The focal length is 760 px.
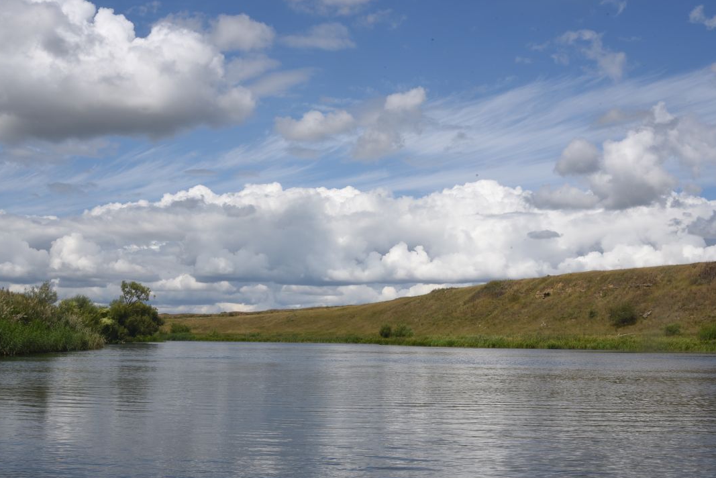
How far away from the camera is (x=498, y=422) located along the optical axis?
17856 millimetres

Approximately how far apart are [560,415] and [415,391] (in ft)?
24.6

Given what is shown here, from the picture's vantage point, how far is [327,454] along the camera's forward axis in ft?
42.5

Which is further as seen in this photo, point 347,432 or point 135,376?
point 135,376

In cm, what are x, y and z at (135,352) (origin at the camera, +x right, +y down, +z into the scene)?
(-1891, 963, 6439)

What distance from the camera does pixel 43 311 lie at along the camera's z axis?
5458 cm

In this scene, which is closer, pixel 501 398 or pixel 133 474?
pixel 133 474

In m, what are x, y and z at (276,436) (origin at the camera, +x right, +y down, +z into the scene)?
(-1.61, 3.91, 15.03)

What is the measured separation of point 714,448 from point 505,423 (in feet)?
15.4

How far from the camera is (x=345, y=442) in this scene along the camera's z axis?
568 inches

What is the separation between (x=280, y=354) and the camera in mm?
66575

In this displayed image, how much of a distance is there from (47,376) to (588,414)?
67.2ft

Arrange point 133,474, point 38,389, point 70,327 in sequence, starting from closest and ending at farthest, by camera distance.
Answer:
point 133,474, point 38,389, point 70,327

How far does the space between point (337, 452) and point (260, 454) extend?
1332 millimetres

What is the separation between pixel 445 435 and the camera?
15611mm

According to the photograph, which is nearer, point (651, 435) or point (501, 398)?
point (651, 435)

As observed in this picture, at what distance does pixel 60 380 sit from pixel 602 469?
21638mm

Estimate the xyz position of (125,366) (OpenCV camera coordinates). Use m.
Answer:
(-12.41, 6.78, 40.29)

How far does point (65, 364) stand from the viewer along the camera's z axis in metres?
39.0

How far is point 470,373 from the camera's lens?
1511 inches

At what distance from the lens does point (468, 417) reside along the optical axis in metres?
18.7

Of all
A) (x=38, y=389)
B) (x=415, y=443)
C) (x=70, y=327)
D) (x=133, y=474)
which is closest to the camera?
(x=133, y=474)

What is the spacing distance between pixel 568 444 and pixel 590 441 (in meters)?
0.80
